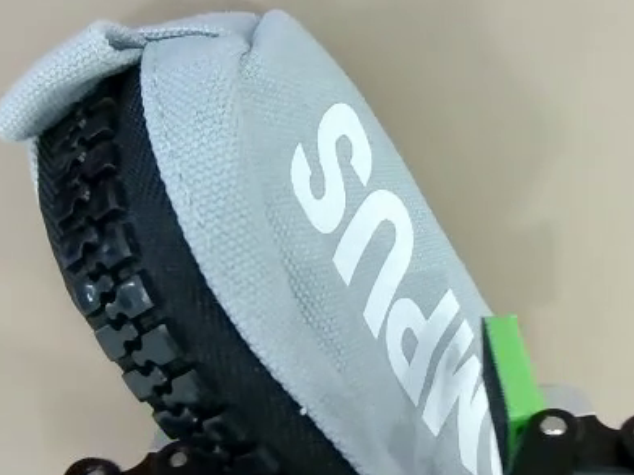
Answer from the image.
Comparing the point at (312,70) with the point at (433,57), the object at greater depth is the point at (433,57).
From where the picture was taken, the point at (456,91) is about 6.3 in away.
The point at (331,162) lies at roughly 4.8 in from the camera.
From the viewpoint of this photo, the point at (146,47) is 3.9 in away.
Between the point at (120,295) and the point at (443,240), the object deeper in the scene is the point at (443,240).
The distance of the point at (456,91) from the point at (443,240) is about 1.7 in.
